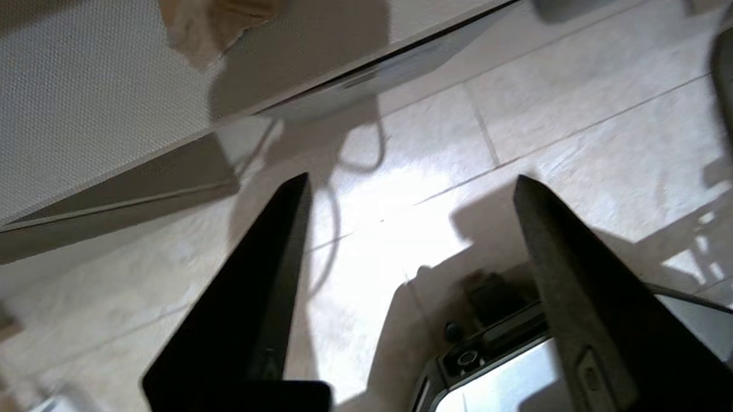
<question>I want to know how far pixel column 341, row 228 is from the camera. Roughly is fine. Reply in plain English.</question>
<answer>Measured from the camera, pixel column 341, row 228 is 67 centimetres away.</answer>
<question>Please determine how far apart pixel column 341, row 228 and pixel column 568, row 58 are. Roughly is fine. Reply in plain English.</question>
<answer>The distance separating pixel column 341, row 228 and pixel column 568, row 58 is roughly 47 centimetres.</answer>
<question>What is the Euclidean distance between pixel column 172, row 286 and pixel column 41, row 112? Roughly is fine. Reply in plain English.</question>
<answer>distance from pixel column 172, row 286 to pixel column 41, row 112 is roughly 51 centimetres</answer>
